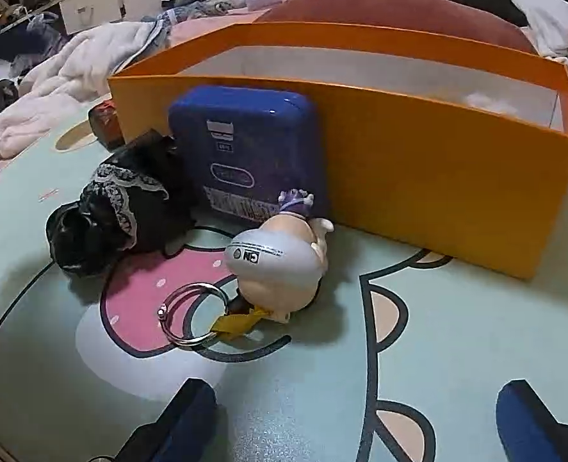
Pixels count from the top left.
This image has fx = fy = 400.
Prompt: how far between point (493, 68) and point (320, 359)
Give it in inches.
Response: about 7.7 in

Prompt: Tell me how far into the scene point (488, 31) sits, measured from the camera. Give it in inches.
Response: about 12.1 in

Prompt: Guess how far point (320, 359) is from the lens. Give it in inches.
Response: about 5.1 in

